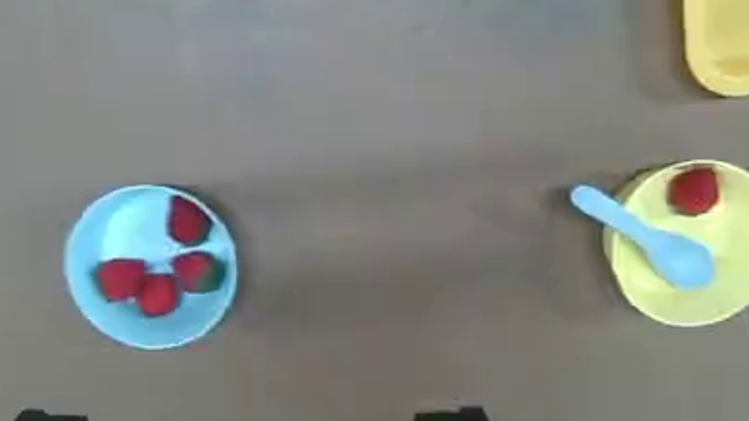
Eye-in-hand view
1. How wide does the strawberry measure? Use centimeters.
Roughly 3.3 cm
